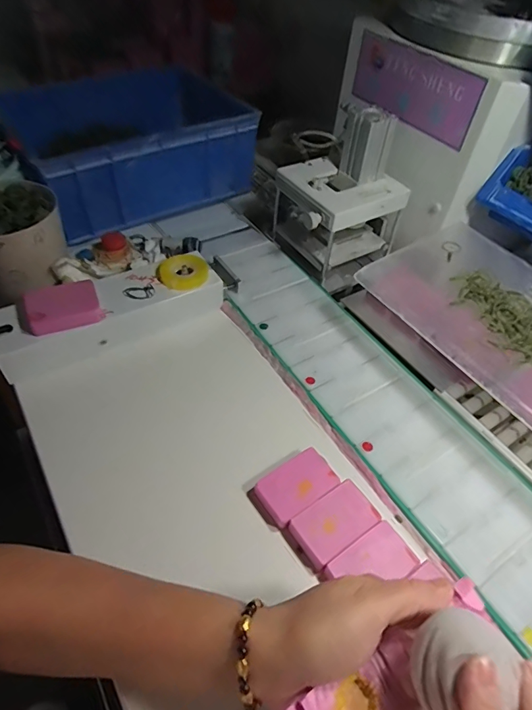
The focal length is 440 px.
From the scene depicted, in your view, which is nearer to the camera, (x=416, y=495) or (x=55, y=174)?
(x=416, y=495)

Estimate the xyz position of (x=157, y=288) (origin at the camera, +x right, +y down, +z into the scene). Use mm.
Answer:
(-127, -78, 517)

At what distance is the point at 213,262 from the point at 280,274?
0.093 metres

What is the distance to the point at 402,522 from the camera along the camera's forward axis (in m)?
0.397

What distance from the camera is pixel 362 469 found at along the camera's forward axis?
16.81 inches

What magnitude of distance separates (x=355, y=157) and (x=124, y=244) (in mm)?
314

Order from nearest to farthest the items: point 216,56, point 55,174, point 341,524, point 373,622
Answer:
point 373,622 < point 341,524 < point 55,174 < point 216,56

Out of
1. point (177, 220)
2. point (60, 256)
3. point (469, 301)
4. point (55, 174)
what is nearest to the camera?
point (469, 301)

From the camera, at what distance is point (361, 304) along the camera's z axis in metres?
0.595

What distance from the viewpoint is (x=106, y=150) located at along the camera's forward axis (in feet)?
1.838

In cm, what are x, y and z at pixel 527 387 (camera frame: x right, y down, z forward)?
(29.2, 3.6, 49.6)

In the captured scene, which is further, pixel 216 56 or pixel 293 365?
pixel 216 56

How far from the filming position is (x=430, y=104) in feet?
1.763

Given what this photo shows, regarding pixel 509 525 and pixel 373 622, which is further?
pixel 509 525

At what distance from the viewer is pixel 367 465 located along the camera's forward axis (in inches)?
16.86

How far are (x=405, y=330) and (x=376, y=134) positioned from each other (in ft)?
0.803

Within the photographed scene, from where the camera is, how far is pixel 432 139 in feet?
1.772

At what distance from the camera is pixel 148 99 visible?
3.101ft

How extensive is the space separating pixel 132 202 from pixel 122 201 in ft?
0.061

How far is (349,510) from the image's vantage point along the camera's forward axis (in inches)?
15.10

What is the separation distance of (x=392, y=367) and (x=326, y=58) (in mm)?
794

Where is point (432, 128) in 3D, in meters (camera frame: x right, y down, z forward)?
(0.207, -0.281, 0.549)

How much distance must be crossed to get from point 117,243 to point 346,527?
41.9 cm
